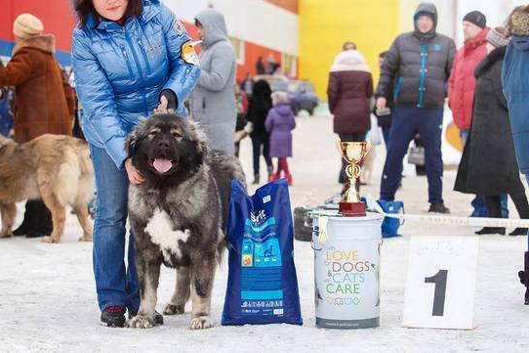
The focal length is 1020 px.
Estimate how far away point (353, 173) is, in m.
4.803
